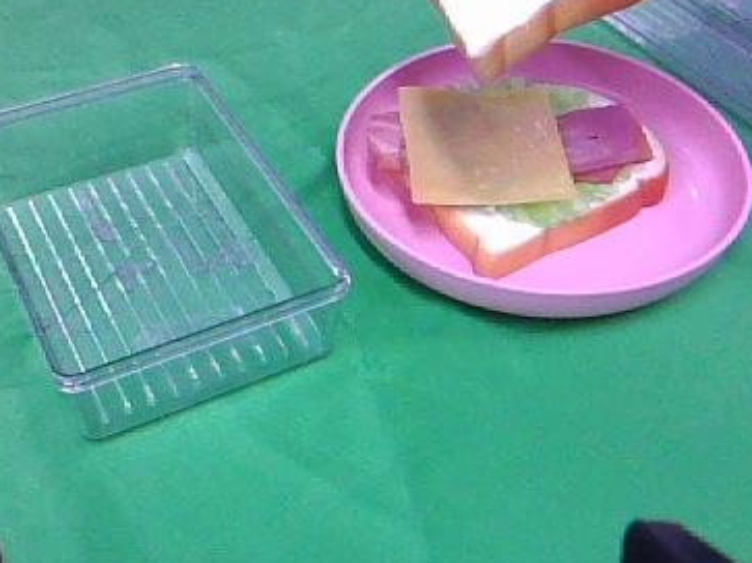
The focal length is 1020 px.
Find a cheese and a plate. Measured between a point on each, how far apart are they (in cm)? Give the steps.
Cheese: pixel (483, 147), depth ≈ 52.7 cm
Plate: pixel (653, 253), depth ≈ 51.6 cm
Offset across the image ≈ 10.0 cm
Depth offset = 52.7 - 51.6 = 1.1 cm
Distance = sqrt(offset across the image^2 + depth offset^2) = sqrt(10.0^2 + 1.1^2) = 10.1 cm
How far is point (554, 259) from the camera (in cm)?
51.3
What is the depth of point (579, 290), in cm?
46.4
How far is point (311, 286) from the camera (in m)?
0.471
